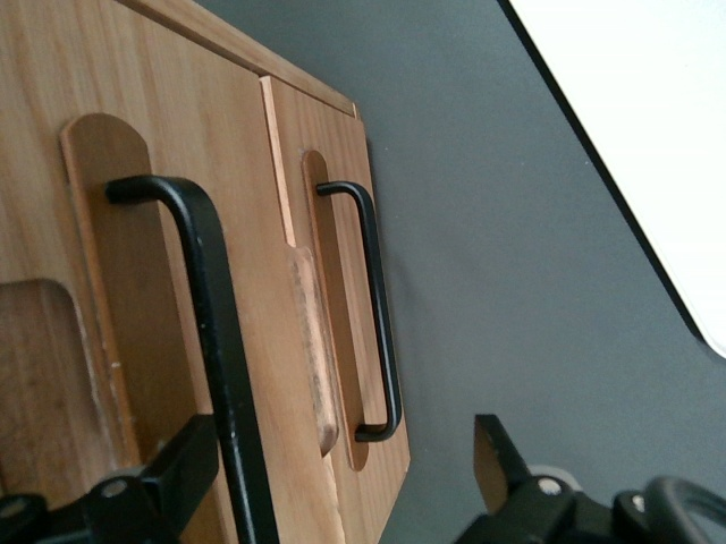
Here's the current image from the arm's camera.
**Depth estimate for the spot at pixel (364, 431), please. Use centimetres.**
29.0

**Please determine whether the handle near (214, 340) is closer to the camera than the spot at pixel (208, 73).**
Yes

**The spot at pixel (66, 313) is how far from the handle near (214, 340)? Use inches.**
1.6

